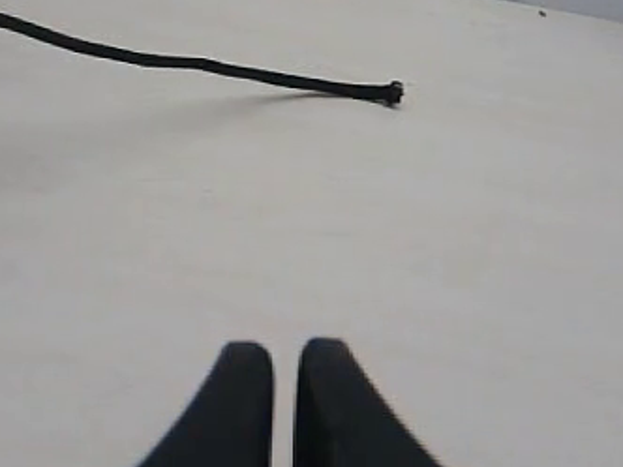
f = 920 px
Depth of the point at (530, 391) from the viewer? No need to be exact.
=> Roughly 39 centimetres.
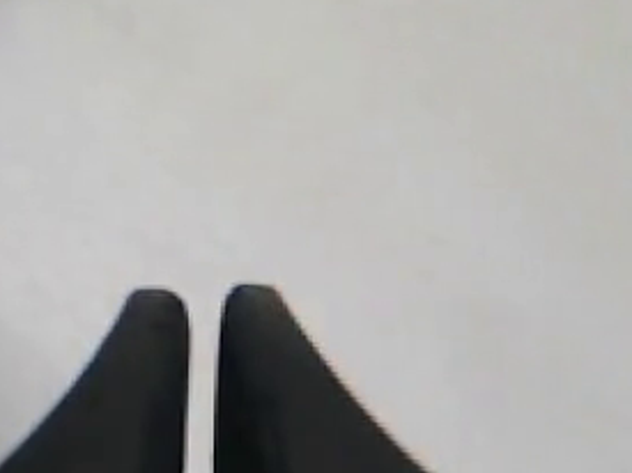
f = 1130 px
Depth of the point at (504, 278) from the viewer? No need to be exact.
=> Roughly 35 centimetres.
